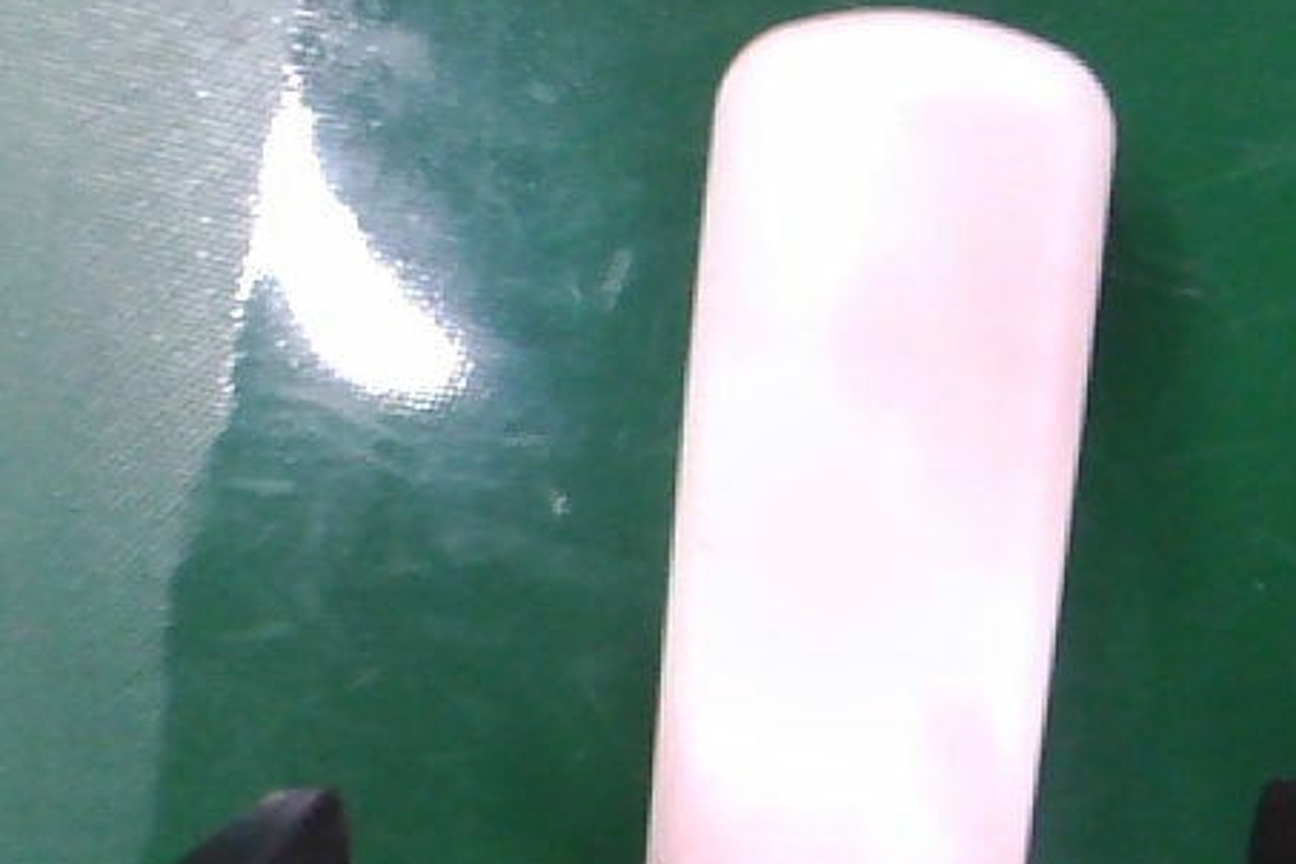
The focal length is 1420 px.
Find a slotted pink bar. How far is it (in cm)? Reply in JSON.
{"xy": [911, 161], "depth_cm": 13.2}
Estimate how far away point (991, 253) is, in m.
0.134
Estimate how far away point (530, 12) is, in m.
0.185
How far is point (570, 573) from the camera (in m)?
0.196
